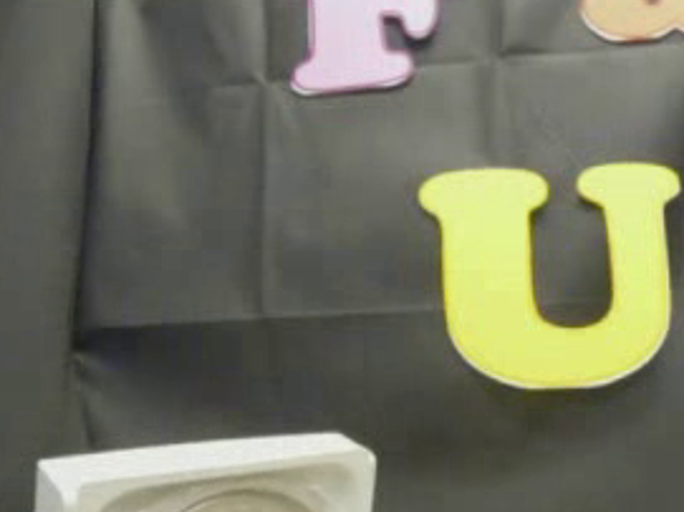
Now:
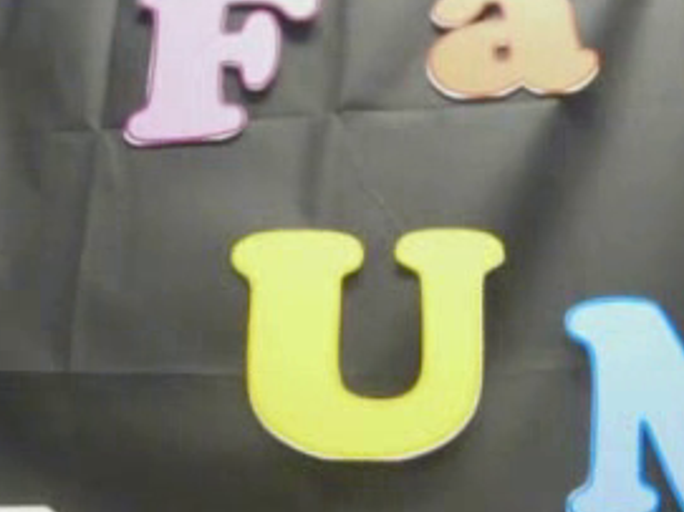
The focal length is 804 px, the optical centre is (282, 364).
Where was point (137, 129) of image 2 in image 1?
[305, 79]
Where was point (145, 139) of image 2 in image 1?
[314, 89]
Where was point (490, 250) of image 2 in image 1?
[667, 182]
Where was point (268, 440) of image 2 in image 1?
[470, 373]
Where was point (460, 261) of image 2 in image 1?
[640, 192]
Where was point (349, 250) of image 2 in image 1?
[534, 186]
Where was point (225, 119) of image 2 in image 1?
[394, 66]
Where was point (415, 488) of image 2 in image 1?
[610, 414]
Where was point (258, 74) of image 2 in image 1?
[420, 23]
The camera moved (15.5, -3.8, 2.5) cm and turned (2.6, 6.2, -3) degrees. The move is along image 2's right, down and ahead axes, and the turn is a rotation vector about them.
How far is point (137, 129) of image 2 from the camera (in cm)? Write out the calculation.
Same point in image 1: (305, 79)
Lens distortion: too large to triangulate
Depth by eye ≈ 119.5 cm
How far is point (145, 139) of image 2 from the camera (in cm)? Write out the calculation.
Same point in image 1: (314, 89)
Lens distortion: too large to triangulate
Depth by eye ≈ 118.7 cm
